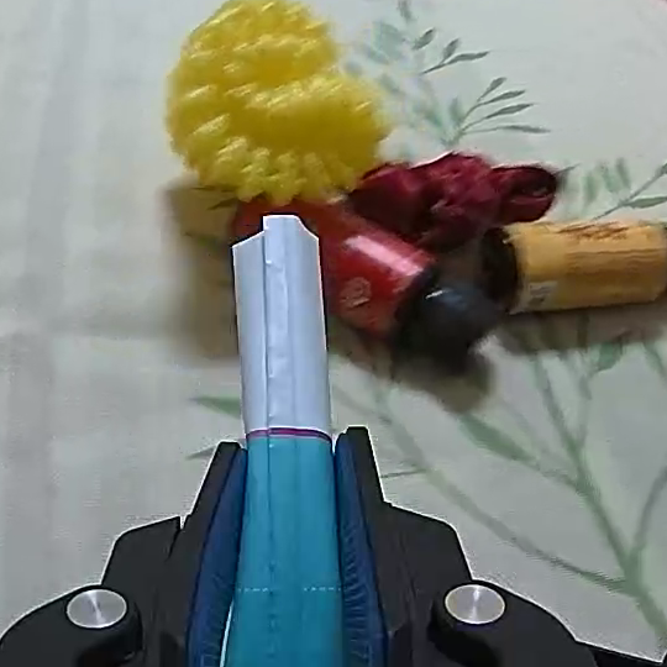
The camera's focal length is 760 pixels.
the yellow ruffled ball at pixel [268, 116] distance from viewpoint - 177 mm
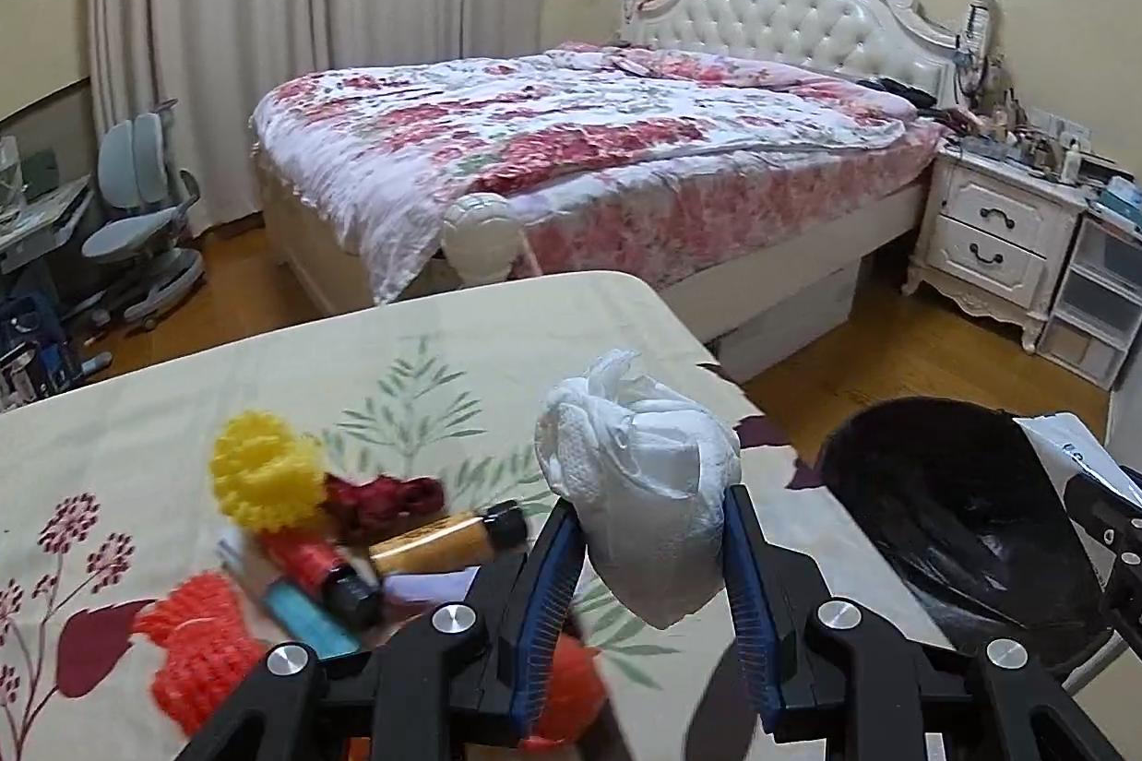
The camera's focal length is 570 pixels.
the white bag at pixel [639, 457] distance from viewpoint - 110 mm
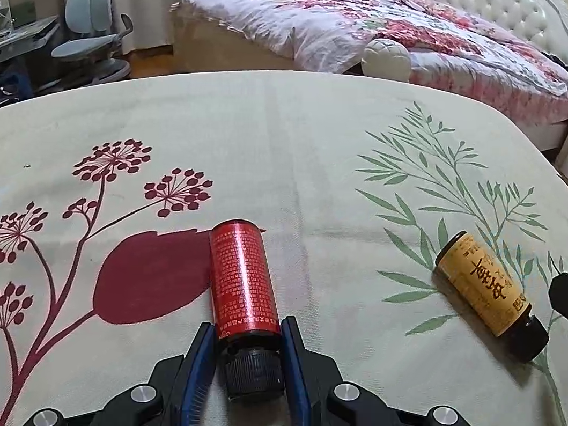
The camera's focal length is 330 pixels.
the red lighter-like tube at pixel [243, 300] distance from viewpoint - 114 mm
